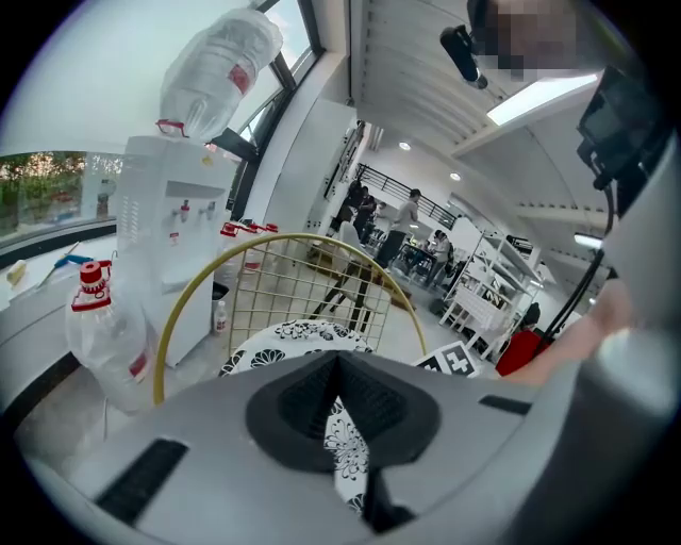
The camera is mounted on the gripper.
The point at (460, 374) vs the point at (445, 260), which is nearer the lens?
The point at (460, 374).
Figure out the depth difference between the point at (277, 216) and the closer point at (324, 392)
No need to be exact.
About 137 cm.
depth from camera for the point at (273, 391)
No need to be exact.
About 6 cm.
